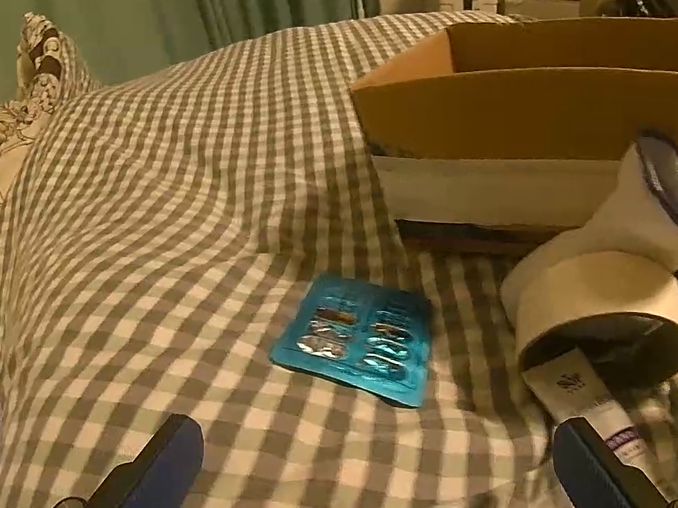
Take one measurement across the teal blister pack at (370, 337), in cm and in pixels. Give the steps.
Actual size ~ 6.9 cm
Edge pixels: (297, 312), (428, 357)
Size in pixels = sqrt((428 - 297)**2 + (357 - 312)**2) = 139 px
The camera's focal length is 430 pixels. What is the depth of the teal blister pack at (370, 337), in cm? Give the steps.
Distance from the camera = focal length * actual size / size in pixels = 430 * 6.9 / 139 = 21.3 cm
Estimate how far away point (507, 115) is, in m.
0.181
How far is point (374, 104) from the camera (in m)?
0.208
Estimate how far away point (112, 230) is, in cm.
25.5
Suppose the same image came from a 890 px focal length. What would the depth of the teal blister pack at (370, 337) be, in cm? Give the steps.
Distance from the camera = focal length * actual size / size in pixels = 890 * 6.9 / 139 = 44.2 cm
